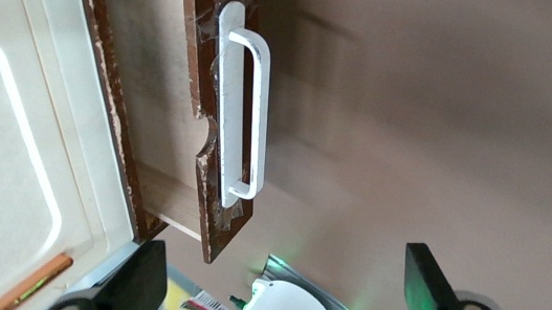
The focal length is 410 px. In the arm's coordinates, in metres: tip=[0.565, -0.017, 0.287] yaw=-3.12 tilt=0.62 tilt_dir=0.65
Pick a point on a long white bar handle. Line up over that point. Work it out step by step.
Long white bar handle: at (236, 37)
Spot straight below the gripper: (449, 19)
Error right in the image ≈ -0.128 m
Error up in the image ≈ 0.014 m (measured parallel to the ground, though from here the point appears below the landing spot)
Image right, in the arm's axes = (cos(yaw), sin(yaw)) = (cos(-3.12), sin(-3.12)) = (-1.000, -0.022)
Image up, in the arm's axes = (-sin(yaw), cos(yaw)) = (0.022, -1.000)
Move = error right · image right + error up · image up = -0.128 · (-1.000, -0.022) + 0.014 · (0.022, -1.000) = (0.128, -0.011) m
Goal = tip + move = (0.565, -0.017) + (0.128, -0.011) = (0.693, -0.028) m
Distance to move = √(0.128² + (-0.011)²) = 0.128 m
Lined up to begin with (within 0.02 m)? 0.128 ≥ 0.02, so no
